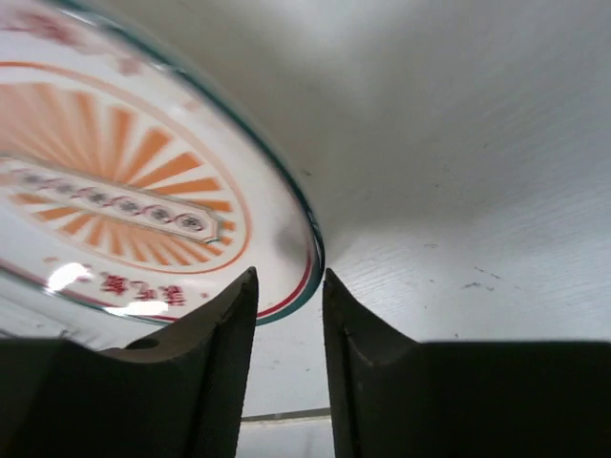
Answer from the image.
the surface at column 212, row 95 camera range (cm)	12.5
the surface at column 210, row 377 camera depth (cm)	7.1
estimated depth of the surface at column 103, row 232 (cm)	19.1
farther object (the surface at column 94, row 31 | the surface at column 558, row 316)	surface at column 558, row 316
